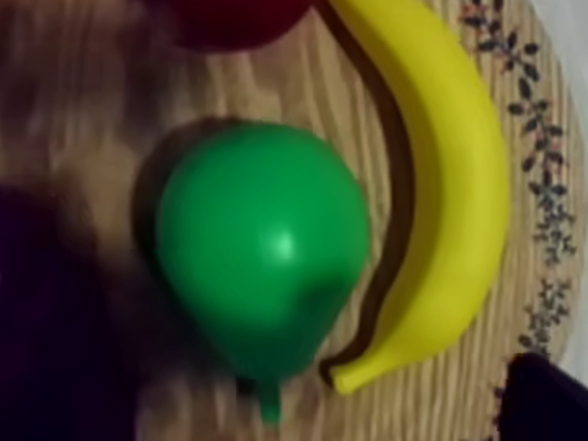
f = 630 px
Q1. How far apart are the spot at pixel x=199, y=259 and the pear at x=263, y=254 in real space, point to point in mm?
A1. About 18 mm.

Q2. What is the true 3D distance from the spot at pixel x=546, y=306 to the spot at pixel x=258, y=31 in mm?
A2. About 176 mm.

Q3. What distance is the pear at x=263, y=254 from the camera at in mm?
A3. About 171 mm.

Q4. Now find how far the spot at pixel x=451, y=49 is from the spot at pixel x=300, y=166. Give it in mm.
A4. About 79 mm.

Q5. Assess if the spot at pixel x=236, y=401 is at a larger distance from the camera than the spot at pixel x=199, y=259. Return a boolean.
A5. True

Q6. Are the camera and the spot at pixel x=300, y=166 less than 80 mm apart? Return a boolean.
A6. False

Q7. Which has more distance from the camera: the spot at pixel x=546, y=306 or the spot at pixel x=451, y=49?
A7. The spot at pixel x=546, y=306.

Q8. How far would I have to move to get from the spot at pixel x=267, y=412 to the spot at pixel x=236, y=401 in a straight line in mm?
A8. About 21 mm.

